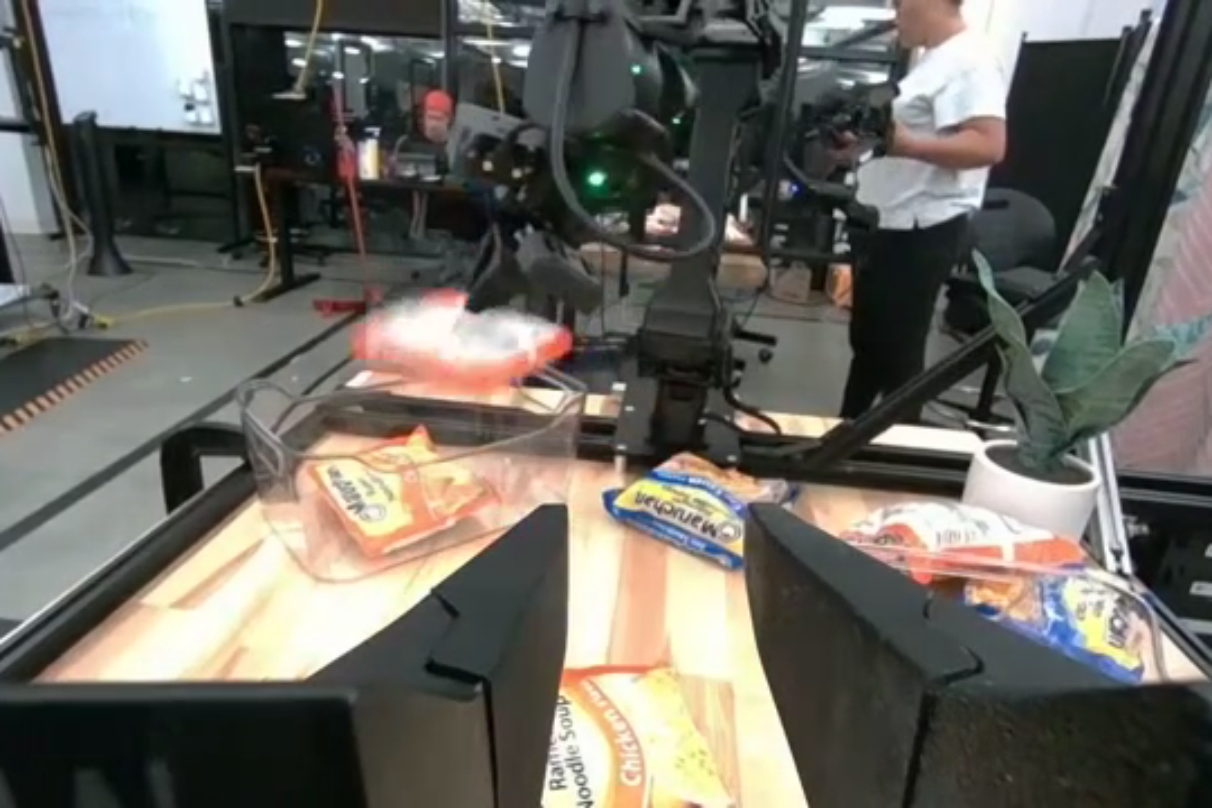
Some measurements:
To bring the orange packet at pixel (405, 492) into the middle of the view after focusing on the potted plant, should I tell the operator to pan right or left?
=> Left.
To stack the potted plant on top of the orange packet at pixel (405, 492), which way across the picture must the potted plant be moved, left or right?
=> Left.
